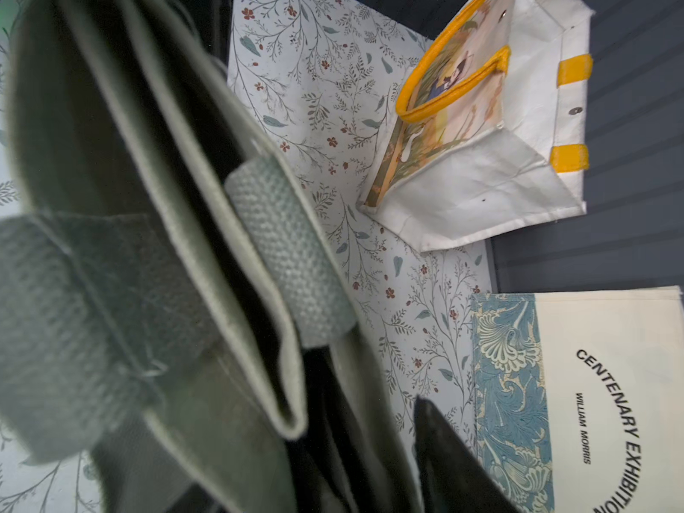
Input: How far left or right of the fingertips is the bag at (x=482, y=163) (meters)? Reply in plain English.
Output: 0.137 m to the right.
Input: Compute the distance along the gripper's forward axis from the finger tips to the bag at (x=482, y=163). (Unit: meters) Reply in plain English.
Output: 0.239 m more.
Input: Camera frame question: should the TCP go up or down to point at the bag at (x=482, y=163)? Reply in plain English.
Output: The gripper should go up.
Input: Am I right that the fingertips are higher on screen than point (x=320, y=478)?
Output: Yes.
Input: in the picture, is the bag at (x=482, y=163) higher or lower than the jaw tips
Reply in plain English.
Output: In the picture, the bag at (x=482, y=163) appears higher than the jaw tips.
